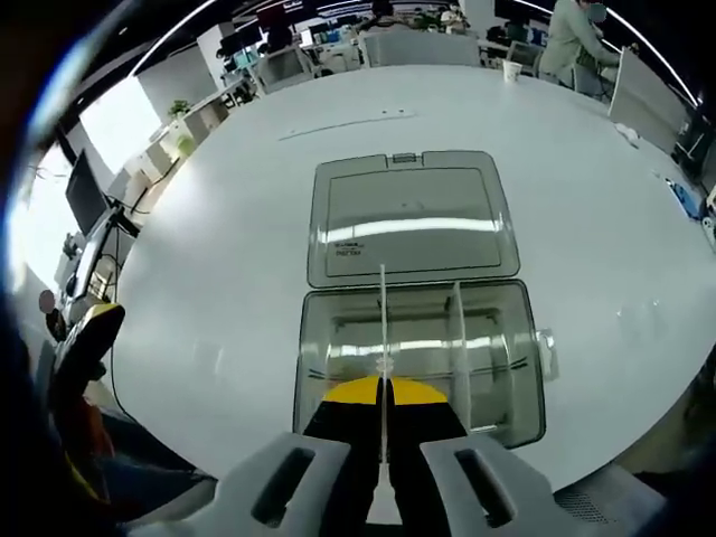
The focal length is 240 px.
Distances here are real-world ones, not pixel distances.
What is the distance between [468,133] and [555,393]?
39.2 centimetres

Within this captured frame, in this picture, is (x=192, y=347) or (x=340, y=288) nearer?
(x=340, y=288)

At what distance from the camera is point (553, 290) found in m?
0.18

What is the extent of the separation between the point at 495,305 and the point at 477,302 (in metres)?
0.02

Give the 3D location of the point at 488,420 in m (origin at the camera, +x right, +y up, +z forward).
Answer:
(0.087, -0.115, 0.141)

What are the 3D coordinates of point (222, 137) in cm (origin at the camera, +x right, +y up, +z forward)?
(-51.6, 45.4, 56.8)

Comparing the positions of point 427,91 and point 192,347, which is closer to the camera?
point 192,347

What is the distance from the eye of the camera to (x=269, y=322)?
211 mm

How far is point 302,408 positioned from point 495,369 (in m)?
0.15

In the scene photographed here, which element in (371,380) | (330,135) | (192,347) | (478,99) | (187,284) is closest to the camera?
(371,380)

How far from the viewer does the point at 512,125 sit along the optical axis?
34.3 cm

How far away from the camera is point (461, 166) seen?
18.5cm

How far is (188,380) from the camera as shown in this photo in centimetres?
18.6

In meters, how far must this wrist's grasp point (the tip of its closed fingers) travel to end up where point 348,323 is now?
0.08

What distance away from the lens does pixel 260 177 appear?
1.150 feet

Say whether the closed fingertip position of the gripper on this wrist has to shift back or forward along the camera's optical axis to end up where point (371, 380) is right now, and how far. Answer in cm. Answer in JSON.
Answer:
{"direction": "back", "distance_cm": 3.2}

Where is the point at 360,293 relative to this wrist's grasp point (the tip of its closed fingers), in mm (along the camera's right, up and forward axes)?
(-22, 40, 37)

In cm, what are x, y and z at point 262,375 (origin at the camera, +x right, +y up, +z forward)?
(-10.5, -9.6, 18.5)

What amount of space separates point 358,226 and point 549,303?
0.19 meters

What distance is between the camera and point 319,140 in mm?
380

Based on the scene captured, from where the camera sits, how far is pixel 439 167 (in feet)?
0.62

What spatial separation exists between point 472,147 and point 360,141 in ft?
0.60

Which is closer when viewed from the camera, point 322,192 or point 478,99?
point 322,192

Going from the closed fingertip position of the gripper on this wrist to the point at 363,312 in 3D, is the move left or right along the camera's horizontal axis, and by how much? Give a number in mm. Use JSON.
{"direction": "left", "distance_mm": 22}

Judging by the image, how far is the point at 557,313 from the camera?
6.67 inches

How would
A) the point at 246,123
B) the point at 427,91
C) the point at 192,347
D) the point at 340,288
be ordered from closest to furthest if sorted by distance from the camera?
the point at 340,288
the point at 192,347
the point at 427,91
the point at 246,123

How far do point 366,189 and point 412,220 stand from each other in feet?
0.16
